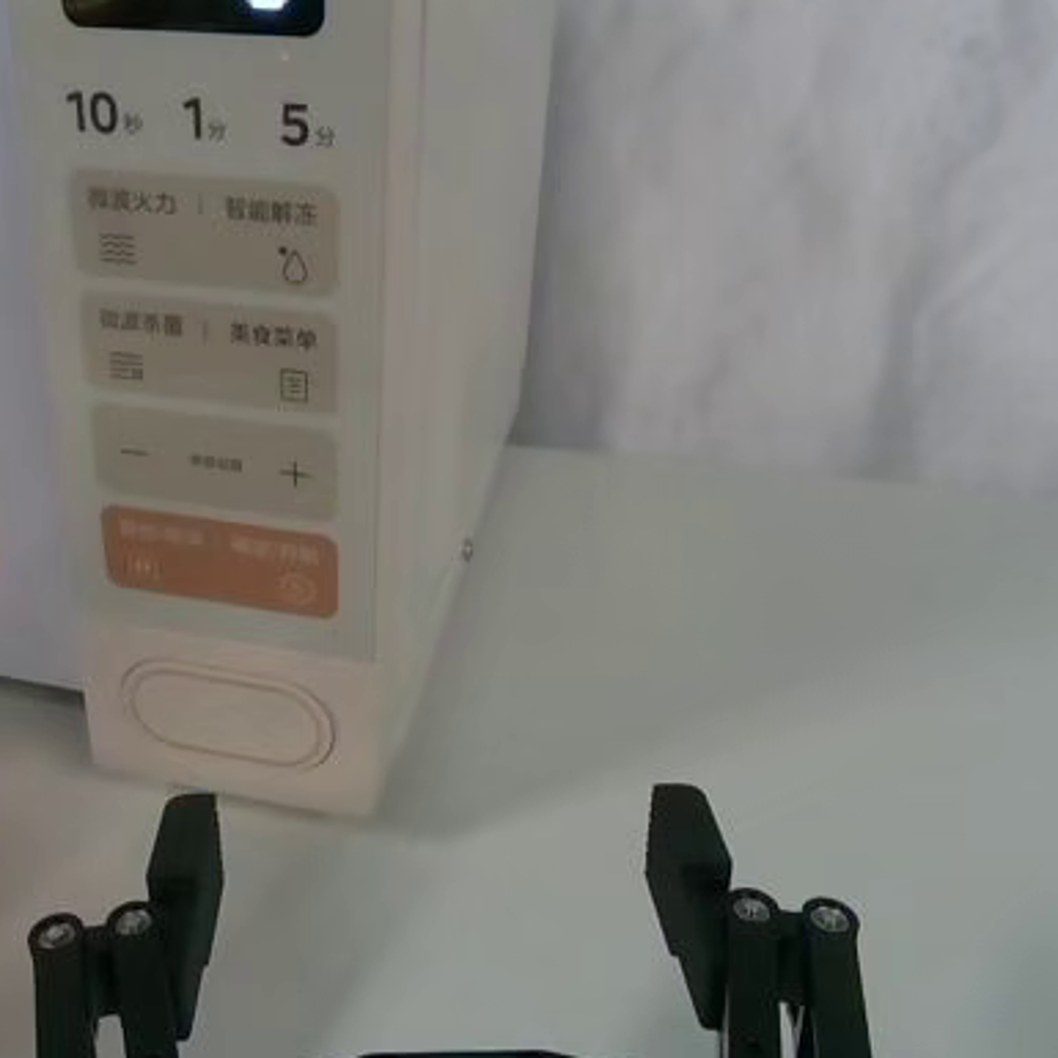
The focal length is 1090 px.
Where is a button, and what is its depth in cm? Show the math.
Pixel: (226, 718)
Endpoints: (124, 695), (334, 734)
Size in pixels = √((334 − 124)² + (734 − 695)²) = 214 px
True size ≈ 5.7 cm
Depth = focal length × true size / size in pixels = 1090 × 5.7 / 214 = 29.0 cm
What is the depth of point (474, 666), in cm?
36.6
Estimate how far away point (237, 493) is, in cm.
24.6
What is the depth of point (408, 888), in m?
0.281
